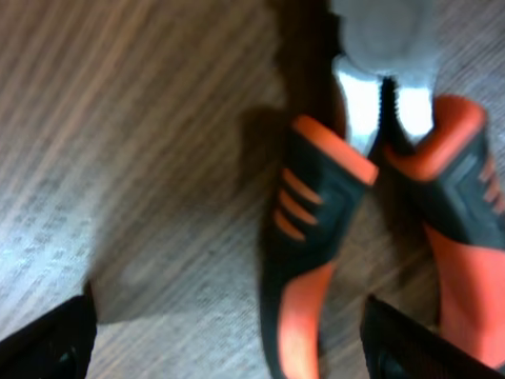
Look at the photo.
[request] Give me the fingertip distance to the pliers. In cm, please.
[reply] 6.6 cm.
